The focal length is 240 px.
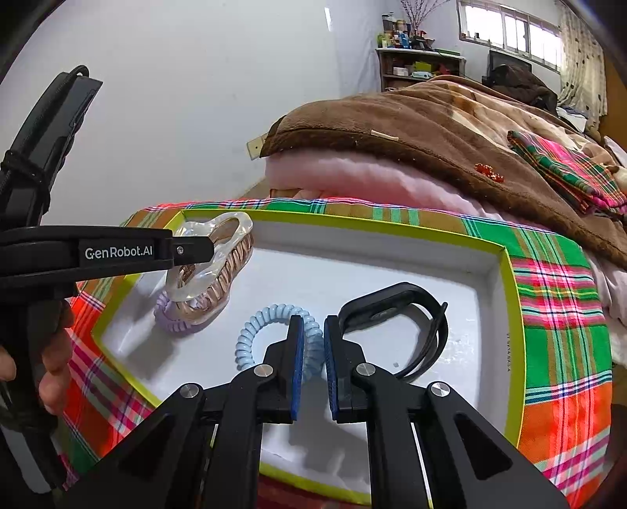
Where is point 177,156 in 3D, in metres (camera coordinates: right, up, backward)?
(-0.504, 0.400, -0.742)

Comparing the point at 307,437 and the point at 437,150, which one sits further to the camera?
the point at 437,150

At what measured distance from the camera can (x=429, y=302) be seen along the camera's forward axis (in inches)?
5.01

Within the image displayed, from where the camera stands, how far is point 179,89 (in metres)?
0.606

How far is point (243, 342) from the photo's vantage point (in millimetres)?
141

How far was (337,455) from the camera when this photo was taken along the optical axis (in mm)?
94

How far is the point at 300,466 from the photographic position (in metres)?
0.091

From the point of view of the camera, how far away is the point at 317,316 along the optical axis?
5.95 inches

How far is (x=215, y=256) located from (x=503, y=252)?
7.55 inches

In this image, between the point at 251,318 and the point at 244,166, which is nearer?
the point at 251,318

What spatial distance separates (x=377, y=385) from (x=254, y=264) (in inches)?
5.65

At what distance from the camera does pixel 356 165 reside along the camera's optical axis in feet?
0.985

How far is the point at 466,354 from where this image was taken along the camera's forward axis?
0.115 metres

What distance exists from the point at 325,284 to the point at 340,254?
0.091 feet

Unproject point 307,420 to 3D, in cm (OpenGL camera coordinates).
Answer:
(-0.2, -8.4, -10.9)

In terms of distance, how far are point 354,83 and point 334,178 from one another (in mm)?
1598

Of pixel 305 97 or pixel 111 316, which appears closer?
pixel 111 316

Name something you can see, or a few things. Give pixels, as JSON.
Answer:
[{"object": "black band", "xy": [415, 309]}, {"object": "purple coil hair tie", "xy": [173, 323]}, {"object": "light blue coil hair tie", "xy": [259, 333]}]
